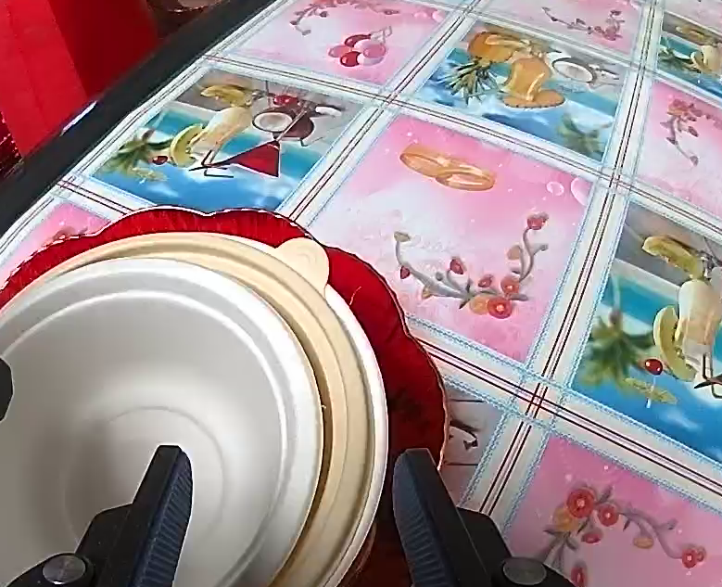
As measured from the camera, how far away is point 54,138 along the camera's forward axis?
34.3cm

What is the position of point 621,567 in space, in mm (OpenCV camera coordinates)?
(105, 104, 188)

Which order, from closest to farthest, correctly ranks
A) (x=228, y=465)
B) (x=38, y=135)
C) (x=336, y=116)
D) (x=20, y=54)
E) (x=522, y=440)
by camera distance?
(x=228, y=465)
(x=522, y=440)
(x=336, y=116)
(x=20, y=54)
(x=38, y=135)

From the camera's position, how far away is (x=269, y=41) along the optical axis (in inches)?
15.82

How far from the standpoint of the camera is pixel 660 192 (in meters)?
0.302

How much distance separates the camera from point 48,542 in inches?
6.14

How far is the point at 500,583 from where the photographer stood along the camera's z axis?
0.076 m

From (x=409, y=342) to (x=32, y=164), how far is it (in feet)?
0.947

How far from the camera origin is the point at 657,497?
20.4 cm

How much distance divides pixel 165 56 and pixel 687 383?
0.407 m

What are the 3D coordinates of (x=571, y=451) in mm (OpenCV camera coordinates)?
(88, 63, 218)

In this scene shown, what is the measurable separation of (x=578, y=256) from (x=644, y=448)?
10.2 centimetres

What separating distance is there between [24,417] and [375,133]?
24.5 cm

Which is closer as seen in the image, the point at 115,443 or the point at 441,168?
the point at 115,443

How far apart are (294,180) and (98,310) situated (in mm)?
153

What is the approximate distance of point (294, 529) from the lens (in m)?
0.136

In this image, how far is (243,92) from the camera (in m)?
0.362

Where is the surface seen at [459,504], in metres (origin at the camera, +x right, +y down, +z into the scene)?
(0.039, 0.080, 0.207)

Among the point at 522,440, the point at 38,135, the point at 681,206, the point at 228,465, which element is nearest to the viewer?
the point at 228,465

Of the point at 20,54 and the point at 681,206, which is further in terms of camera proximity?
the point at 20,54

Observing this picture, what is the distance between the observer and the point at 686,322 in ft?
0.827

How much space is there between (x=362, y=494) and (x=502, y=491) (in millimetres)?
89

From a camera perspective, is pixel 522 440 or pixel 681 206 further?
pixel 681 206
